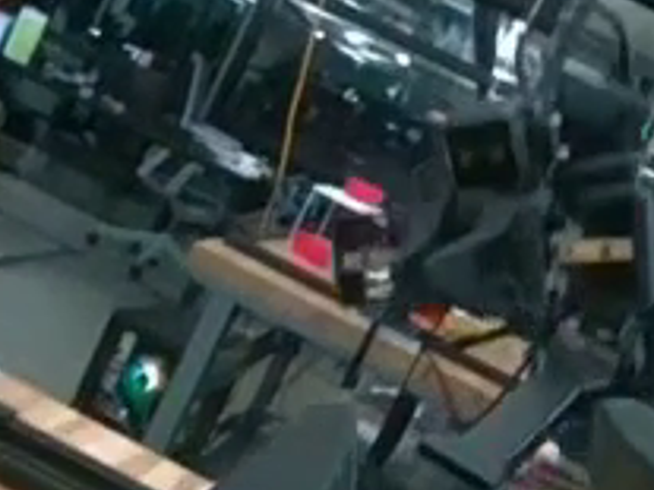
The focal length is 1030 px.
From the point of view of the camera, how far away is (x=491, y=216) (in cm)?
54.7

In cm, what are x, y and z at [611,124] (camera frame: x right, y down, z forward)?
(16.6, -7.0, 59.0)

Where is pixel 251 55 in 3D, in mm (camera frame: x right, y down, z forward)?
(-313, -801, 4406)

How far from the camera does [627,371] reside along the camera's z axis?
862 mm

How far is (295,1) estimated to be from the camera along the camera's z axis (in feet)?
14.389

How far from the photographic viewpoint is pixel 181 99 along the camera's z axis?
4.408 metres

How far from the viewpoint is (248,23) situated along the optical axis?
4.404m

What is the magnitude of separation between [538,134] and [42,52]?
3.988m

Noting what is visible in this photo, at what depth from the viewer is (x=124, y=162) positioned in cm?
442.1

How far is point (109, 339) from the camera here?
264.1cm

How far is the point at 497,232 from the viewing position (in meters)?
0.515

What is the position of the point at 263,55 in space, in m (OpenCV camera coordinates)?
(-0.260, -0.801, 4.403)

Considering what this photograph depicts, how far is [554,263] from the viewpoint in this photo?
1.757 ft
